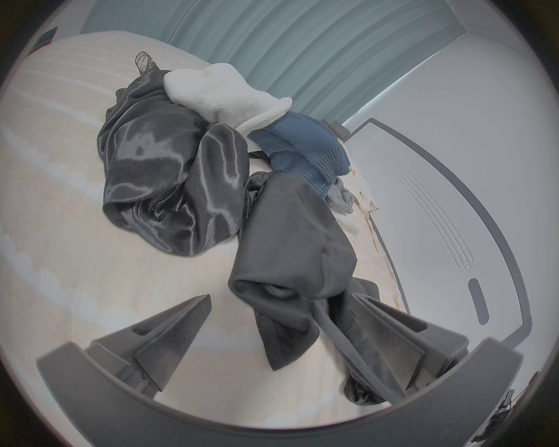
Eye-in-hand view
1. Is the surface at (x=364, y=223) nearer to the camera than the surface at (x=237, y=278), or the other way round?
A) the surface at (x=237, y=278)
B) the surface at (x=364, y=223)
A)
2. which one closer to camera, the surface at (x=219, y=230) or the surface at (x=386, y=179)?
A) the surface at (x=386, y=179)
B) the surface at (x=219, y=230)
B)
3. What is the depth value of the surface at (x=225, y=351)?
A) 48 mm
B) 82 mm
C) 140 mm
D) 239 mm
B)
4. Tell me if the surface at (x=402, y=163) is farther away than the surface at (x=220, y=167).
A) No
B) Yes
B)
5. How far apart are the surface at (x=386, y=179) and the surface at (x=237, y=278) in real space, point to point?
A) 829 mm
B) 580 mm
A)
